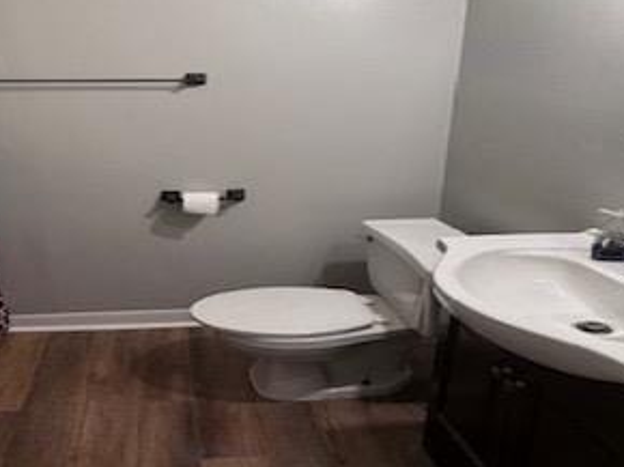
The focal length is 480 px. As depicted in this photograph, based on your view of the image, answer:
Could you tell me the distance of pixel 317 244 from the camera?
2285 millimetres

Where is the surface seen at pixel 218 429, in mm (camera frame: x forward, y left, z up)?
(1797, 367, -670)

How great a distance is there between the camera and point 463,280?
4.30 ft

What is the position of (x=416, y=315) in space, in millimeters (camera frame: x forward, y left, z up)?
(1823, -323, -252)

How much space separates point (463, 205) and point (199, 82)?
4.01 ft

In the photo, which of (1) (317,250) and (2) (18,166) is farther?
(1) (317,250)

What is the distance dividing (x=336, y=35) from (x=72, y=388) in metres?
1.77

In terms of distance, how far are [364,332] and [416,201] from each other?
28.9 inches

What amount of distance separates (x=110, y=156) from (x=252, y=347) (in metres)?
0.96

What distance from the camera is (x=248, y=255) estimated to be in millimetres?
2231

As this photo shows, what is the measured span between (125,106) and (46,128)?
34 cm

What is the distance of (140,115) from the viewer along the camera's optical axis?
6.03 feet

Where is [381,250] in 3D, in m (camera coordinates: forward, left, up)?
(1.96, -0.23, -0.04)

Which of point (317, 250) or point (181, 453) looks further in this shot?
point (317, 250)

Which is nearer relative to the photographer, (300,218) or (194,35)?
(194,35)

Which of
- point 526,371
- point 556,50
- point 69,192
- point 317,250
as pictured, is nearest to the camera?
point 526,371

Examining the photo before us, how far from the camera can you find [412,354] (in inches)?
88.1

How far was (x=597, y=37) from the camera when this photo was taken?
1465 mm

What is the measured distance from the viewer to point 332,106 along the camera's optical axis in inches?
79.7

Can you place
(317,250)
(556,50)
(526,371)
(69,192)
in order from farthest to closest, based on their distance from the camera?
(317,250) → (69,192) → (556,50) → (526,371)

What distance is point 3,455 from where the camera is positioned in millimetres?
1555

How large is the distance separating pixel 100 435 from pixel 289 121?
1.39 metres

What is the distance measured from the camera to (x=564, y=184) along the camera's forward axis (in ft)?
5.42
